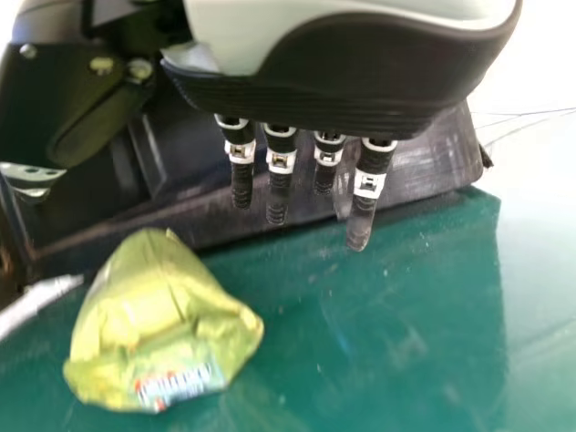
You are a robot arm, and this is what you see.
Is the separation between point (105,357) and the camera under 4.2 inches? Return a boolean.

True

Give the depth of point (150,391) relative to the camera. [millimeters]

Looks like 85 millimeters.

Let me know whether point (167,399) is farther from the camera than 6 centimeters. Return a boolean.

True

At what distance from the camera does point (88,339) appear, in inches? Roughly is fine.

Point (88,339) sits about 3 inches away.

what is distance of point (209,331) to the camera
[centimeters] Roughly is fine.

9 centimeters from the camera.

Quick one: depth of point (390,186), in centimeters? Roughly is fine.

I'd say 20 centimeters.

